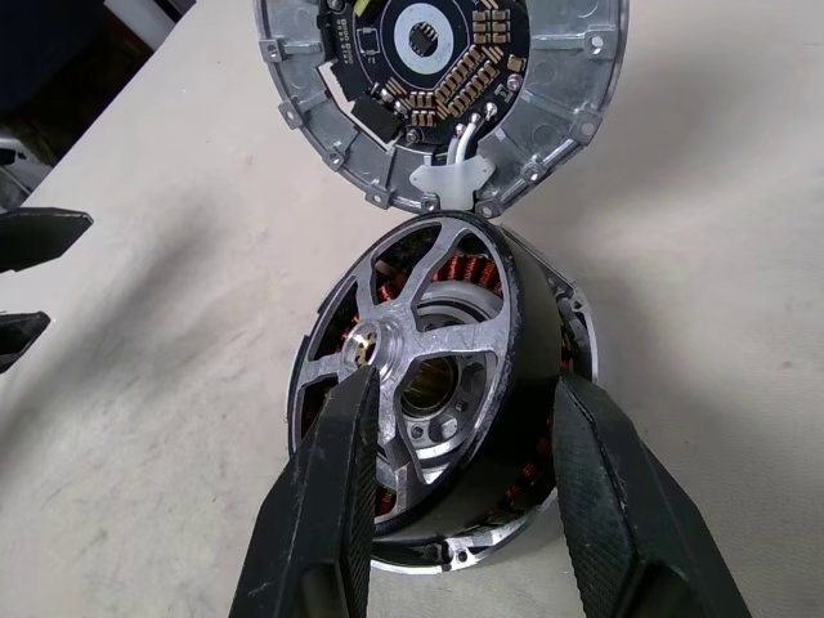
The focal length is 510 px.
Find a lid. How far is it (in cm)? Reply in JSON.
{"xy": [442, 103], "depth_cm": 13.6}
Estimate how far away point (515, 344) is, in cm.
9.1
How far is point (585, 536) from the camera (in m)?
0.076
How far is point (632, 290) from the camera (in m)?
0.137
